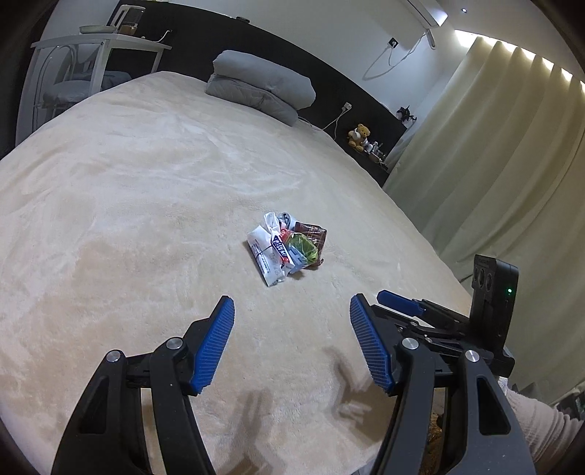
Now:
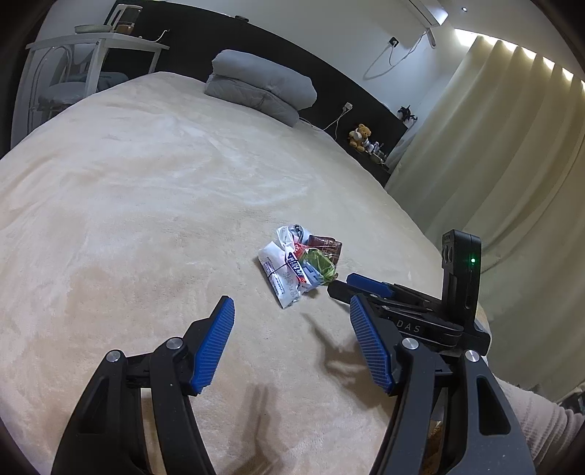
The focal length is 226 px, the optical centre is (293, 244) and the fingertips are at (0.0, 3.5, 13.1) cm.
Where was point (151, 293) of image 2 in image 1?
[149, 265]
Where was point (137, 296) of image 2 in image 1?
[137, 266]
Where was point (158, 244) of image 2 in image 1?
[158, 225]
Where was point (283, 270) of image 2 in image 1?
[268, 251]
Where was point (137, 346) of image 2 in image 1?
[133, 307]
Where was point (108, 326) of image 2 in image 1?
[109, 290]
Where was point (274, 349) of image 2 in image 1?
[257, 320]
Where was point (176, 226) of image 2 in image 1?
[174, 211]
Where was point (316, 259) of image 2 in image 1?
[300, 243]
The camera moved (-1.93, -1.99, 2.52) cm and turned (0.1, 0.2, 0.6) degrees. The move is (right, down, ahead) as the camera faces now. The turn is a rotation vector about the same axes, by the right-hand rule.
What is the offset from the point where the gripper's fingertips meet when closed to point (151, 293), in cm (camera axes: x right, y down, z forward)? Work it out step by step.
Match in image 1: (149, 265)
Lens distortion: too large to triangulate
Estimated depth ≈ 16.1 cm
Right of the camera ≈ -12.1 cm
Down from the camera ≈ 4.2 cm
Offset = (right, down, depth) − fingertips = (-12.1, 4.2, 16.1) − (0.0, 3.5, 13.1) = (-12.1, 0.7, 3.0) cm
Between the fingers? no
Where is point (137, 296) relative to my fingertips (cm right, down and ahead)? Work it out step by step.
Match in image 1: (137, 266)
Lens distortion: too large to triangulate
Estimated depth ≈ 15.0 cm
Right of the camera ≈ -12.9 cm
Down from the camera ≈ 4.3 cm
Offset = (right, down, depth) − fingertips = (-12.9, 4.3, 15.0) − (0.0, 3.5, 13.1) = (-12.9, 0.8, 1.9) cm
Between the fingers? no
